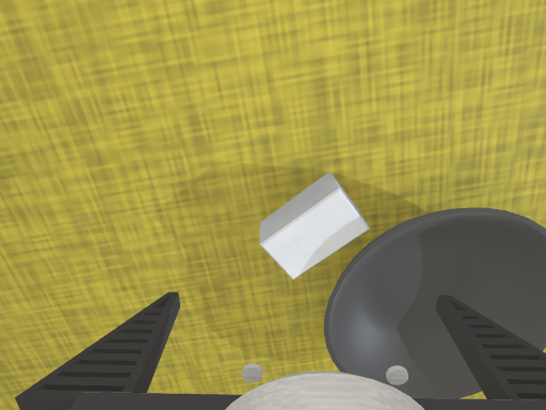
The camera sees the spot at (534, 32) at a depth of 185 millimetres.
Measured from the camera, the closer of the bowl at (410, 284) and the block at (311, 226) is the block.
The distance from the camera to the spot at (342, 257) is 238 millimetres.
The camera's distance to the spot at (484, 273) is greater than its distance to the spot at (309, 104) by 43 millimetres.
In the comparison between the spot at (201, 52) and the spot at (233, 366), the closer to the camera is the spot at (201, 52).
The estimated depth of the spot at (317, 187) from the camera is 206 millimetres.
The spot at (534, 32) lies at a distance from the spot at (484, 273) of about 149 millimetres.
The real-world distance between the block at (311, 226) and the spot at (317, 187) is approximately 26 millimetres.
